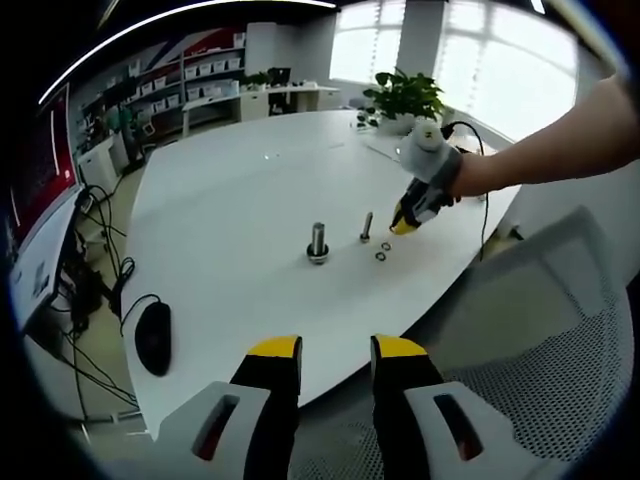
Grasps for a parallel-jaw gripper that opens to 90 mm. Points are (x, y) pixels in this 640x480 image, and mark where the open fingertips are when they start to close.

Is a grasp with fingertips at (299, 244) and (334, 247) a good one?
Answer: Yes

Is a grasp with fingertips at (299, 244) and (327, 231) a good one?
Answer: Yes

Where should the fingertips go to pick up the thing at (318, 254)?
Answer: [[303, 242], [331, 244]]

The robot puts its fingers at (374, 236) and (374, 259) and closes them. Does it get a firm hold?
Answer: No

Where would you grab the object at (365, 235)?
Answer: [[356, 227], [377, 229]]

